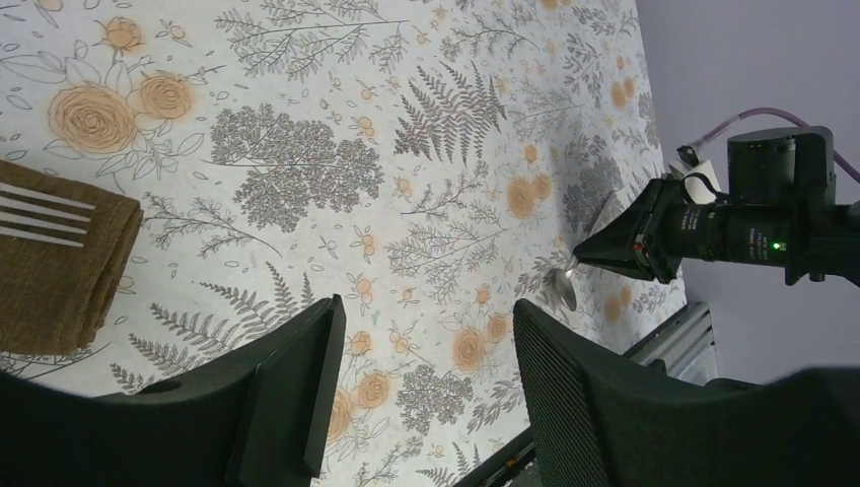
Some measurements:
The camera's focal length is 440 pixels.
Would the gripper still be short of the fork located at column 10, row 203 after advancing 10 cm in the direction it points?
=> No.
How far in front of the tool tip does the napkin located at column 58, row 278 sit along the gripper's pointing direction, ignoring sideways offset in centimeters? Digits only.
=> 4.2
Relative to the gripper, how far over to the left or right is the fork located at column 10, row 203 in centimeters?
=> 19.8 left
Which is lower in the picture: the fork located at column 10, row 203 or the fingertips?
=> The fingertips.
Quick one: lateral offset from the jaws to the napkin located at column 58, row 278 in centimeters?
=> 18.0 left
